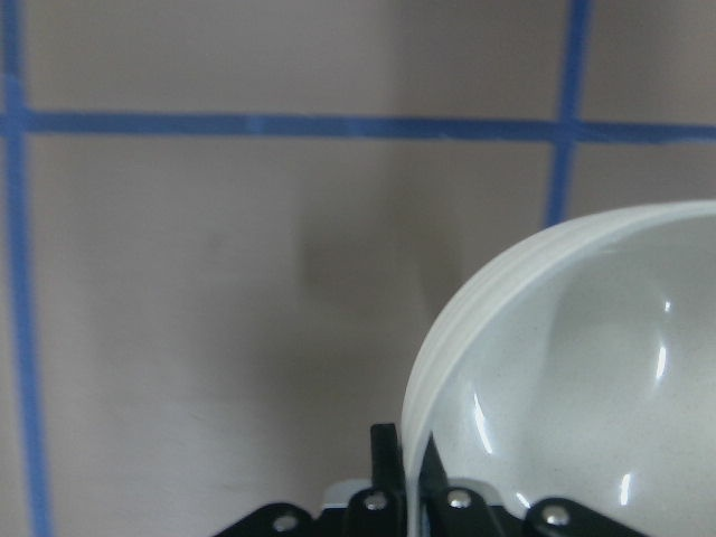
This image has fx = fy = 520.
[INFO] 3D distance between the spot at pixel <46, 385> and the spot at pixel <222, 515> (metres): 0.11
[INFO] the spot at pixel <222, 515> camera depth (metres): 0.26
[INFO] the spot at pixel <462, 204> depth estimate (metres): 0.24
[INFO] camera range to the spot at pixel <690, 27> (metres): 0.24
